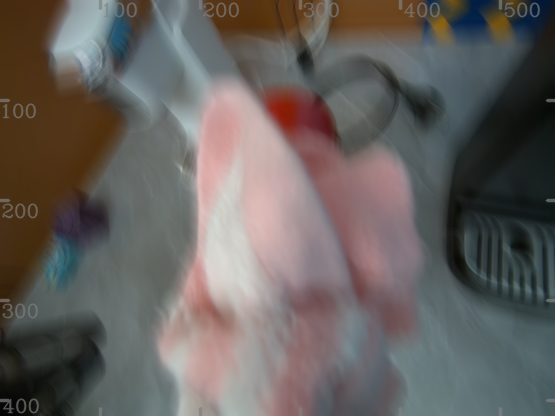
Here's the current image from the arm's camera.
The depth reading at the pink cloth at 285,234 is 5.0 cm.
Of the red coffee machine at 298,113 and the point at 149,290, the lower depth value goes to the red coffee machine at 298,113.
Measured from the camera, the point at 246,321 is 5.0 cm away.
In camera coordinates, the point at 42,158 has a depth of 48.4 cm.
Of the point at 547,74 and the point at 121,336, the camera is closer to the point at 547,74.
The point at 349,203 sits 6.1 cm from the camera.
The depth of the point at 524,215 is 23.7 cm.
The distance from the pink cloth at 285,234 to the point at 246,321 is 1.9 cm.
